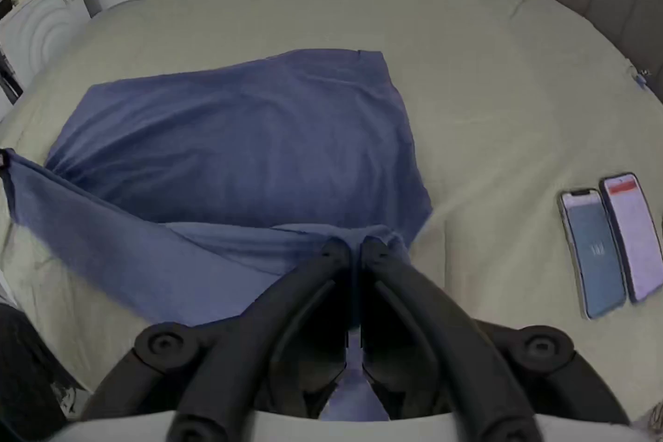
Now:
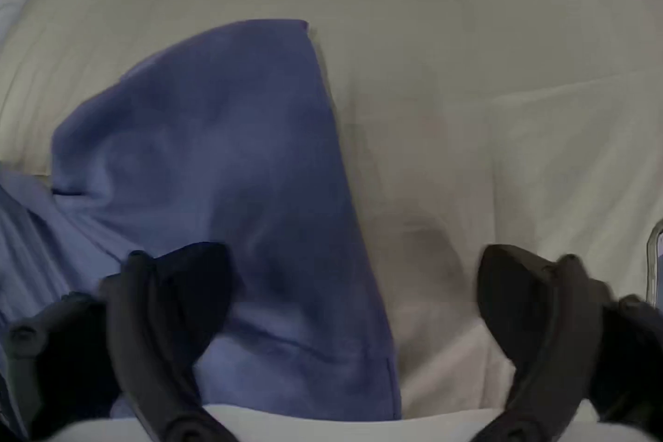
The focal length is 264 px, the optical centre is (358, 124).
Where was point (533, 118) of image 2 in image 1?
[464, 130]
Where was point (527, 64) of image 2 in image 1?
[465, 107]
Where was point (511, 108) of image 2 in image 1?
[453, 126]
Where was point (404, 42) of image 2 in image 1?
[405, 100]
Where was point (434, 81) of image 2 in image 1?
[417, 116]
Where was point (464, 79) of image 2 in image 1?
[431, 115]
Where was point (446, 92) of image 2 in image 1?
[422, 120]
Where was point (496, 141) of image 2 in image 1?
[444, 139]
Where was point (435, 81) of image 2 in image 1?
[417, 116]
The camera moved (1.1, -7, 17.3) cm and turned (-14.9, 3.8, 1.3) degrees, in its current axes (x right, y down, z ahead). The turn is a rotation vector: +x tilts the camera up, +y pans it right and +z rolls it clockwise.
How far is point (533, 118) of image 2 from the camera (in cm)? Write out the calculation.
In image 1: (464, 130)
Lens distortion: too large to triangulate
Depth ≈ 12.3 cm
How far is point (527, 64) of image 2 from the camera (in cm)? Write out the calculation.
In image 1: (465, 107)
Lens distortion: too large to triangulate
Depth ≈ 13.9 cm
